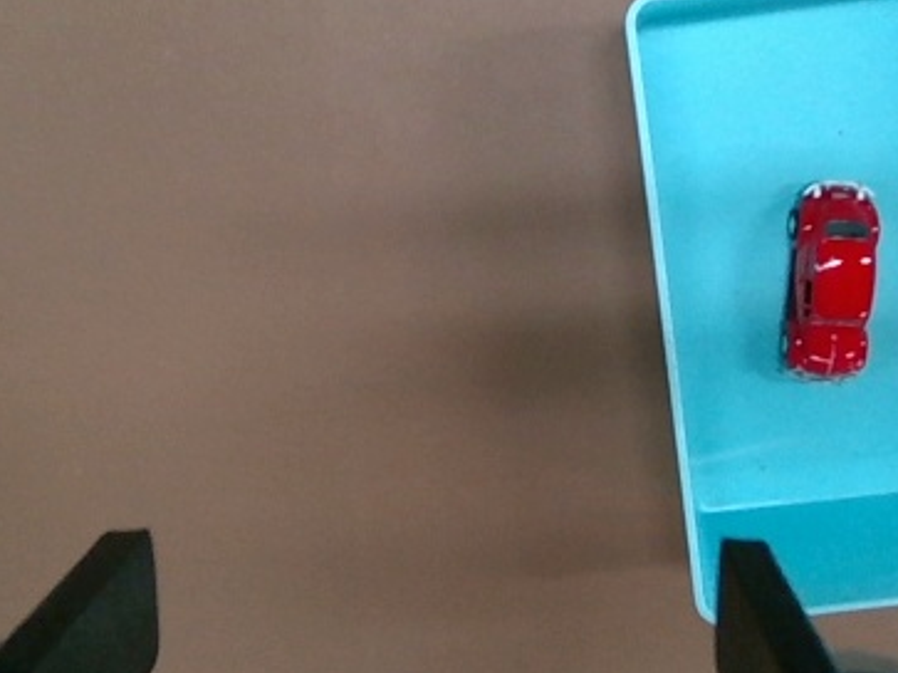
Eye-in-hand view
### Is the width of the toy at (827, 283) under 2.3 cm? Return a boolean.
false

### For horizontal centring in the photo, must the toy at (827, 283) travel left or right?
left

